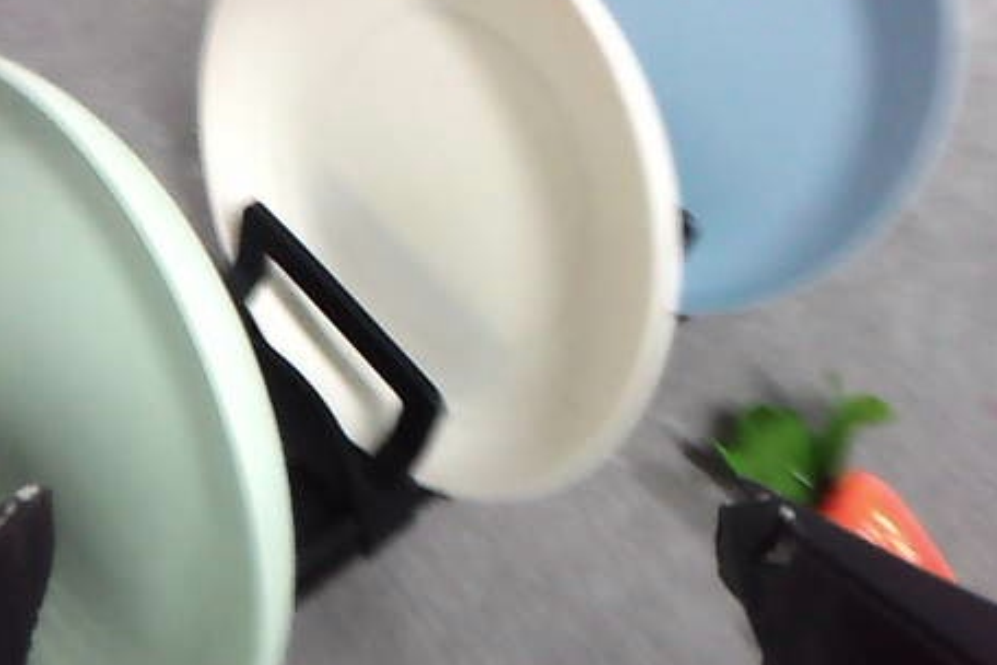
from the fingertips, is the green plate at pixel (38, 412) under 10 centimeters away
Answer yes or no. No.
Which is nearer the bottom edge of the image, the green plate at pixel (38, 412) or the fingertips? The fingertips.
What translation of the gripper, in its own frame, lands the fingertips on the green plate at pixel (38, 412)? 9.7 centimeters left, 4.8 centimeters down, 13.0 centimeters forward.
